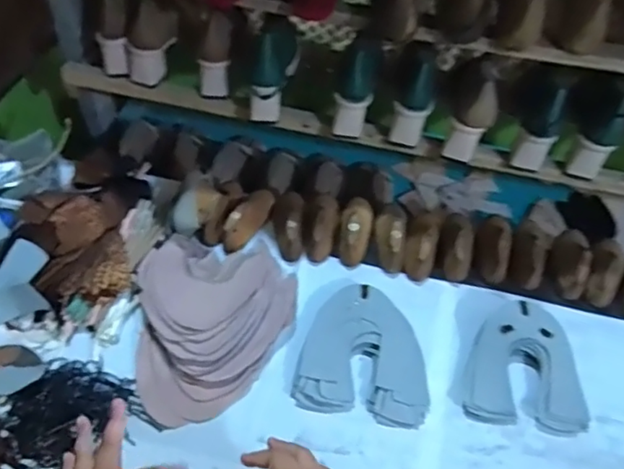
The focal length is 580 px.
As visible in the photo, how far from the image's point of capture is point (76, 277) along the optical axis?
2.639ft

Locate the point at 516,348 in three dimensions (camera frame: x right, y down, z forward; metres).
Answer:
(0.287, 0.165, 0.823)

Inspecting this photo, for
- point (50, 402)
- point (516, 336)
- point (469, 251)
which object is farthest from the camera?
point (469, 251)

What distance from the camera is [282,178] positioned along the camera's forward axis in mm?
1094

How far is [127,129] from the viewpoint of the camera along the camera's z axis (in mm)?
1125

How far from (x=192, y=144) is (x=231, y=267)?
0.386 meters

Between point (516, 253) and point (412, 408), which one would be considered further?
point (516, 253)

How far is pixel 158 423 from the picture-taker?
0.733 metres

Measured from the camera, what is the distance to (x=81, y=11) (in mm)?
1024

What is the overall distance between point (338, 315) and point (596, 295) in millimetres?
395

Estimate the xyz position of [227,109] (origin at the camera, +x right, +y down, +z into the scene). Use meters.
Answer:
(-0.144, -0.201, 0.993)

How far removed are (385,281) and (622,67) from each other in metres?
0.413

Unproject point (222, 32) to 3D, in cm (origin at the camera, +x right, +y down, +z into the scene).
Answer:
(-14.3, -30.9, 95.2)

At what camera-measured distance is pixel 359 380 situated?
0.789 meters

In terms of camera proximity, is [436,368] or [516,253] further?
[516,253]

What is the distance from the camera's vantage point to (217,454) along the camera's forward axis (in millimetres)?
714

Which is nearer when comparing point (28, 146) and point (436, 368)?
point (436, 368)

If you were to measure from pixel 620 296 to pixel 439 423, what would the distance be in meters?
0.361

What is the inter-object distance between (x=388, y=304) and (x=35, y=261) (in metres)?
0.517

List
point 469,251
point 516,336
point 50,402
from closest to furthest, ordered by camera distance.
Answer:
point 50,402 → point 516,336 → point 469,251

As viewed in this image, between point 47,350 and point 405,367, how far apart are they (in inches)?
19.96

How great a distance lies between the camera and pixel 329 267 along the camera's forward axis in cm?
92.5

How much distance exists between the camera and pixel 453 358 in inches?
32.64
